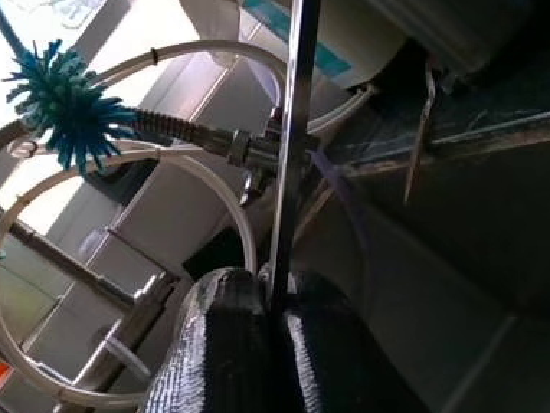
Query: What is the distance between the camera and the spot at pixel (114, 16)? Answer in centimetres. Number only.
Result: 56.8
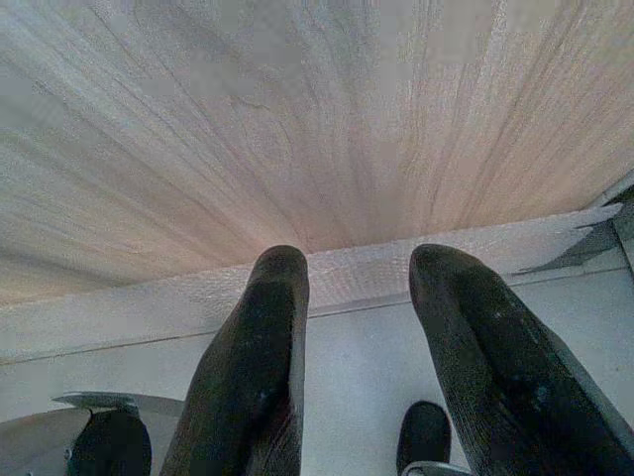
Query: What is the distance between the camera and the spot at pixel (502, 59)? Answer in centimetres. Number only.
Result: 16.8
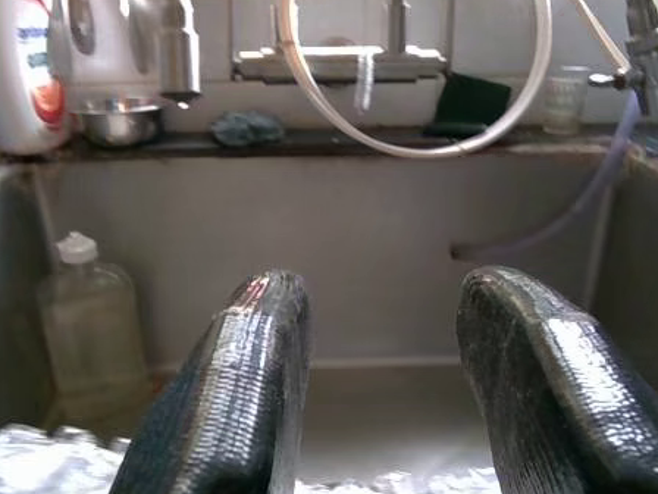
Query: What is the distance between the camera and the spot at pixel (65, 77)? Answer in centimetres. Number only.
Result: 52.6
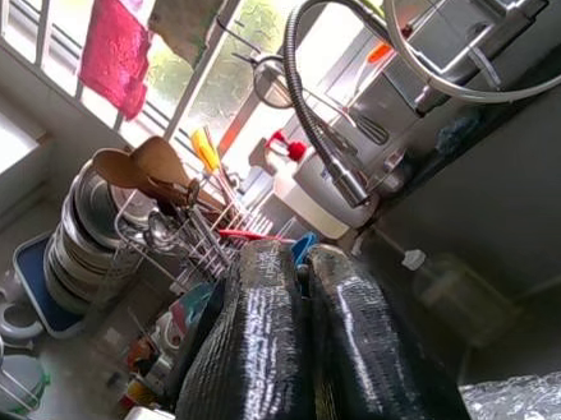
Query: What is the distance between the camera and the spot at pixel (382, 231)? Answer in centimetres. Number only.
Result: 75.3
